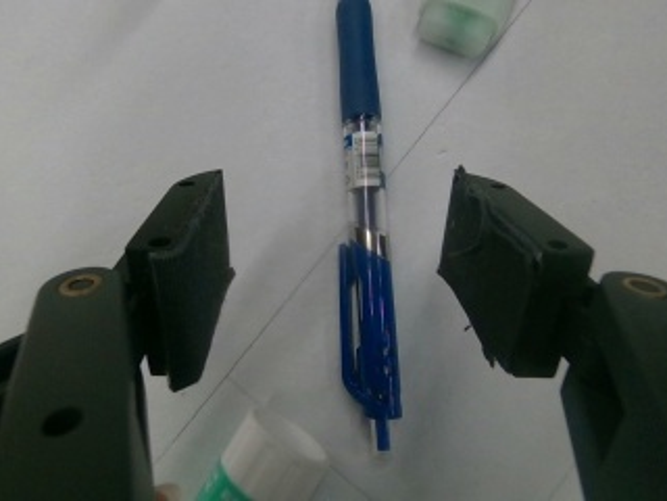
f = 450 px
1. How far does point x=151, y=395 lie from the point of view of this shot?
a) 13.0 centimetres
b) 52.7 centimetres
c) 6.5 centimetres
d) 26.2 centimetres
a) 13.0 centimetres
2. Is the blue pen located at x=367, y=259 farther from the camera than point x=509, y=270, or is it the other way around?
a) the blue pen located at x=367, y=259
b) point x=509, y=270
a) the blue pen located at x=367, y=259
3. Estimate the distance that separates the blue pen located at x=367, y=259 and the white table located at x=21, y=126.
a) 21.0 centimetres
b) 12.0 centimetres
b) 12.0 centimetres
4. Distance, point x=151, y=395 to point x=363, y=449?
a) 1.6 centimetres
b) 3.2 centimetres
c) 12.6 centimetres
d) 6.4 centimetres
d) 6.4 centimetres
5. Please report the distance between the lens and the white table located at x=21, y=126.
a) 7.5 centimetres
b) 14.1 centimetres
b) 14.1 centimetres
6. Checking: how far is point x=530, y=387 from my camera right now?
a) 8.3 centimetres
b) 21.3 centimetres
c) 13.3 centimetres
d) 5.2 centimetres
c) 13.3 centimetres
